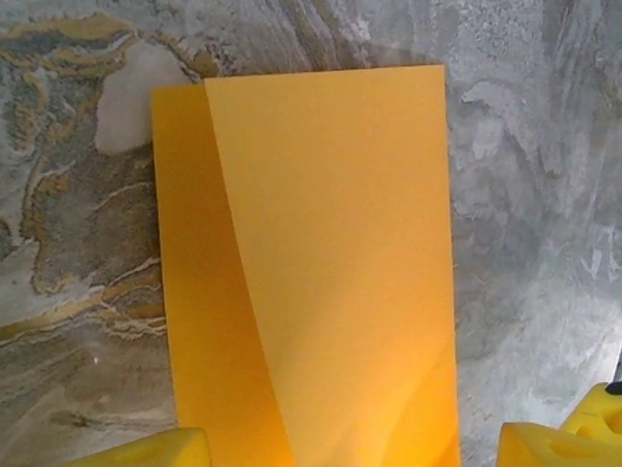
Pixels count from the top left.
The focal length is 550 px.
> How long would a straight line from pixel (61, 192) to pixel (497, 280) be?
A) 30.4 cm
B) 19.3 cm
B
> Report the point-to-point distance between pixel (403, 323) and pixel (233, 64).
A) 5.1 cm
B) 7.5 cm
B
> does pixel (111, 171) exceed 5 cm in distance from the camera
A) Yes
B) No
A
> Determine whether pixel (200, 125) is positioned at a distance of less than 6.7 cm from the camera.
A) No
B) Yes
A
